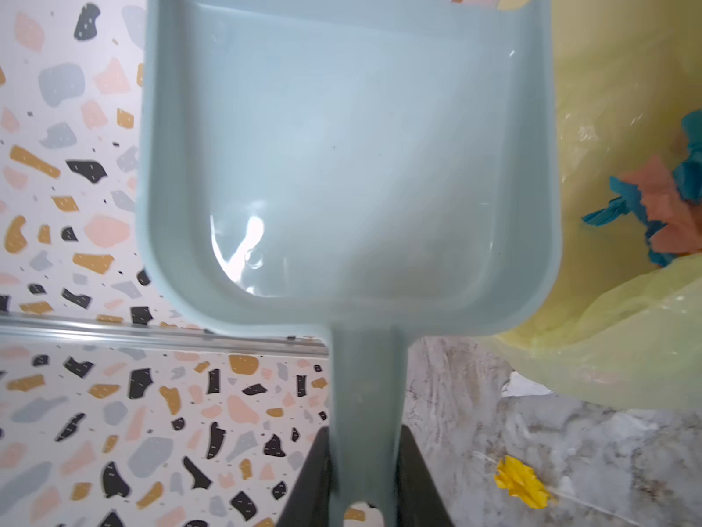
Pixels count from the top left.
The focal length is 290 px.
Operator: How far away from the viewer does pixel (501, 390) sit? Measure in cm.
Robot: 42.6
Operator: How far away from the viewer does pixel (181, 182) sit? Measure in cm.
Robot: 9.1
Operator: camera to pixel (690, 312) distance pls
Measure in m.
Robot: 0.100
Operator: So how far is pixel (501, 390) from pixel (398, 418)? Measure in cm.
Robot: 42.8
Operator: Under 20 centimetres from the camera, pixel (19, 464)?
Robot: Nope
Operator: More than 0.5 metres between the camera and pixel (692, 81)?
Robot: Nope
